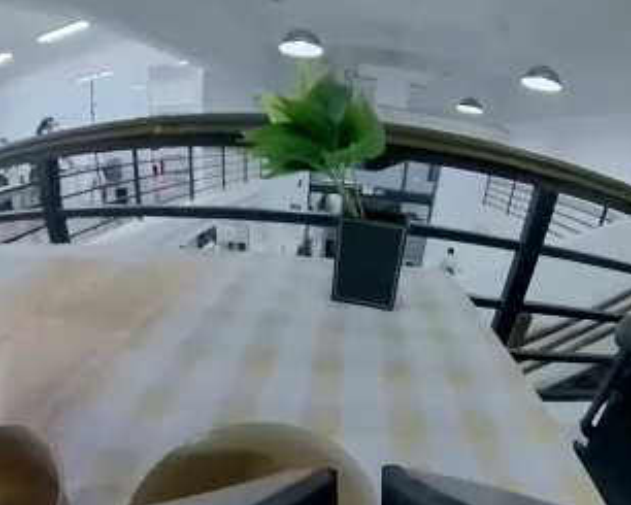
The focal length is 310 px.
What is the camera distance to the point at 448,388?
263 mm

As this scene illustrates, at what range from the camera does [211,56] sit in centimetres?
428.5

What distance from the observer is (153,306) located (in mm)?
388

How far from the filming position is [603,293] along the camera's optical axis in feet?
7.05

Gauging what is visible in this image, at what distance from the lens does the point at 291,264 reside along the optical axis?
0.55 metres

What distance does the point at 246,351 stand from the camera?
0.31 m

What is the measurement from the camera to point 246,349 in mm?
312

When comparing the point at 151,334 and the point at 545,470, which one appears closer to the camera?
the point at 545,470

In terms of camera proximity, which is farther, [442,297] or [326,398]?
[442,297]

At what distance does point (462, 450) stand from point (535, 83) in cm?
488.6

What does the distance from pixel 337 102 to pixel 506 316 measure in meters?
0.79

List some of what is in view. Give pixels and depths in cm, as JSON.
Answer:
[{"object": "potted plant", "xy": [368, 262], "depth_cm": 39.2}]

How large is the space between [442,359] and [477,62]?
5.58 m

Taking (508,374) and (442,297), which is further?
(442,297)

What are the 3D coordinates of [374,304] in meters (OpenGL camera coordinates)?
(0.078, -0.067, -0.406)

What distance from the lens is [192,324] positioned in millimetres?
352

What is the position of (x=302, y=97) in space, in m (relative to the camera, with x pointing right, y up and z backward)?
(-0.016, 0.164, -0.328)

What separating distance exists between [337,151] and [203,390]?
270 millimetres
